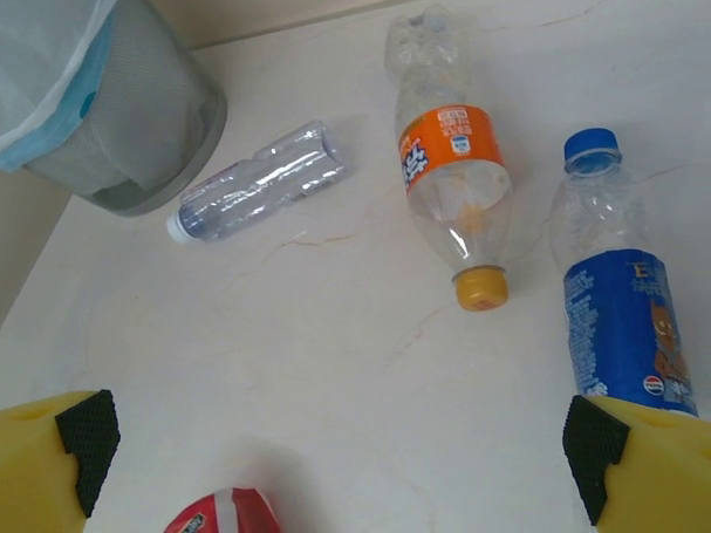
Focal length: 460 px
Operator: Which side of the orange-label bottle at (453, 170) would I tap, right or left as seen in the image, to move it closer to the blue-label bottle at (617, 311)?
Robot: left
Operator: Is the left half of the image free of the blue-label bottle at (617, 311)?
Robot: yes
